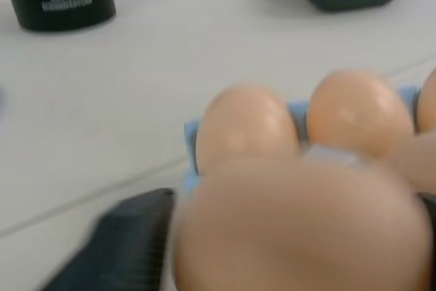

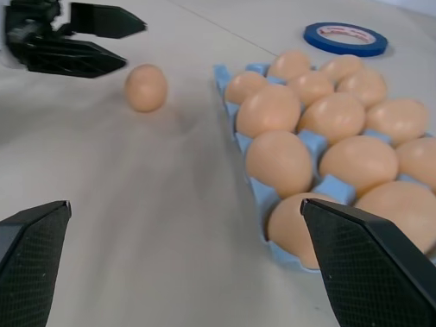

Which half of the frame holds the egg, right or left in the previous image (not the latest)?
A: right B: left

A

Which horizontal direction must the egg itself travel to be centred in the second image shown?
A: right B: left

A

